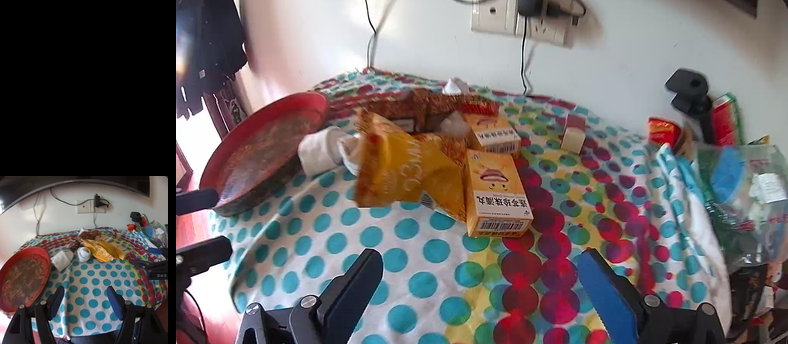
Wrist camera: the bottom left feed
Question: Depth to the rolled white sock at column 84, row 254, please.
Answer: roughly 23.6 centimetres

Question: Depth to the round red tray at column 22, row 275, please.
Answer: roughly 25.4 centimetres

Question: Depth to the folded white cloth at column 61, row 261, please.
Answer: roughly 24.4 centimetres

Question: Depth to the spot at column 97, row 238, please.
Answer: roughly 35.1 centimetres

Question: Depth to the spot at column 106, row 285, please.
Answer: roughly 21.9 centimetres

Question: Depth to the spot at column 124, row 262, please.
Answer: roughly 27.7 centimetres

